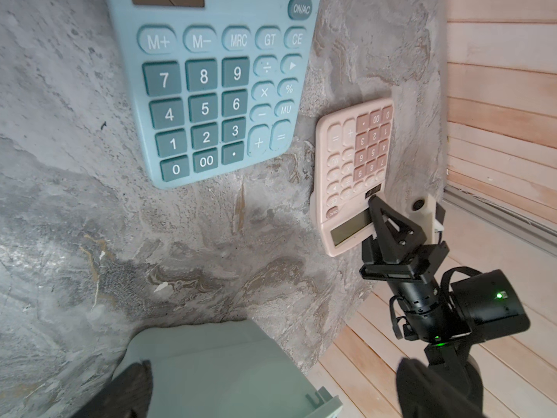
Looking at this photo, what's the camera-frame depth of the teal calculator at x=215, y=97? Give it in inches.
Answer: 6.2 in
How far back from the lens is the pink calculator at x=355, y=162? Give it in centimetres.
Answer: 29.1 cm
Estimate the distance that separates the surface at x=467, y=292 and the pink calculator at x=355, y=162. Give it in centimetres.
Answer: 20.1 cm
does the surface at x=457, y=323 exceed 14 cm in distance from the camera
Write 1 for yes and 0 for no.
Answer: 1
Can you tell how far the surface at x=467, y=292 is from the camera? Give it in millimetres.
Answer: 310 mm
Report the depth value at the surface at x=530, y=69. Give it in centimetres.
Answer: 33.0 cm
